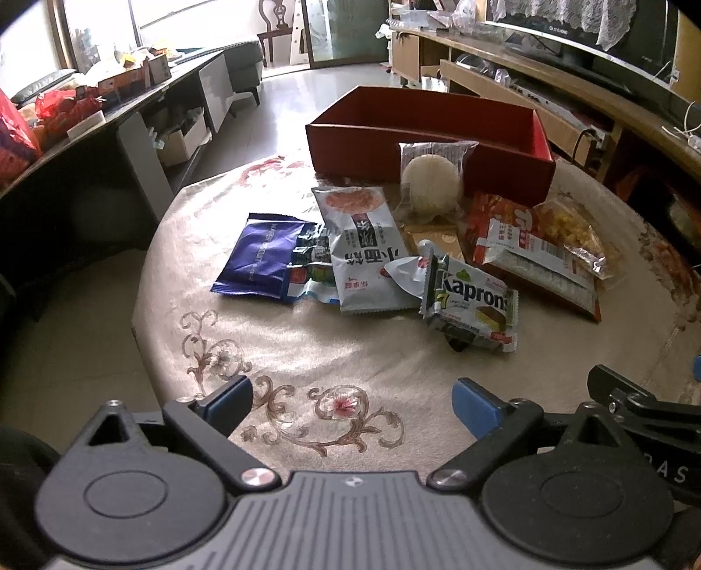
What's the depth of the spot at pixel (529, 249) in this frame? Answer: About 24.2 centimeters.
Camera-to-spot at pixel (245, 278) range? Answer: 26.5 centimeters, roughly.
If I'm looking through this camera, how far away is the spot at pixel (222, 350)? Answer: About 23.4 centimeters.
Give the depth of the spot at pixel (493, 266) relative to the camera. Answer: That's 23.5 centimeters.
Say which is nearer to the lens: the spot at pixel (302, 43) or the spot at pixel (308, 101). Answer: The spot at pixel (308, 101) is closer.
